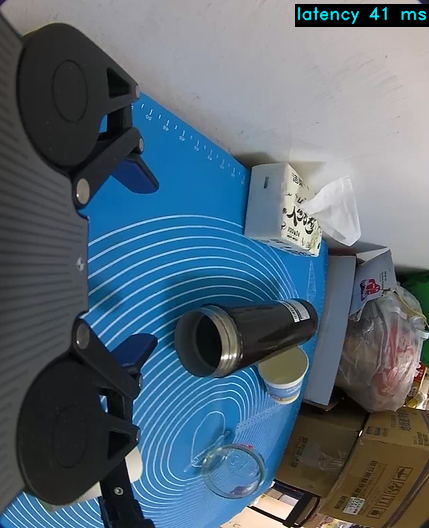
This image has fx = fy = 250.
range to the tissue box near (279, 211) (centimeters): 25.4
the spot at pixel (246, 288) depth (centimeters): 29.6
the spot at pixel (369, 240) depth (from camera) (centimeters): 46.3
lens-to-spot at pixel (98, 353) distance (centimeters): 6.7
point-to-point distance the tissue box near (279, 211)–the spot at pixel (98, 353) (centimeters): 23.1
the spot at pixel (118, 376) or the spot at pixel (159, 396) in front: spot at pixel (118, 376)
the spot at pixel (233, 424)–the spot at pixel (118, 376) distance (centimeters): 29.8
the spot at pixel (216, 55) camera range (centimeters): 13.9
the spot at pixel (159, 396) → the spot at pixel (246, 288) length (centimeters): 16.1
